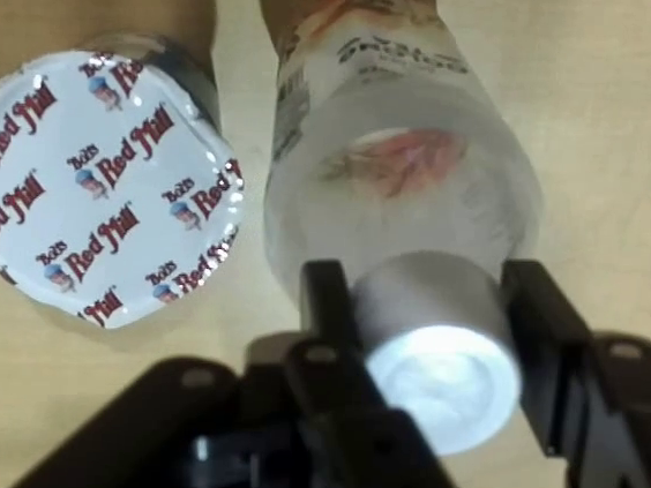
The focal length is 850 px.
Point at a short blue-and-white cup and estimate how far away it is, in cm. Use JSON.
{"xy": [97, 189], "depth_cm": 28.5}
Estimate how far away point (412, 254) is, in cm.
16.3
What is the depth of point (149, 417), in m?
0.110
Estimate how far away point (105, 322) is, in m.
0.308
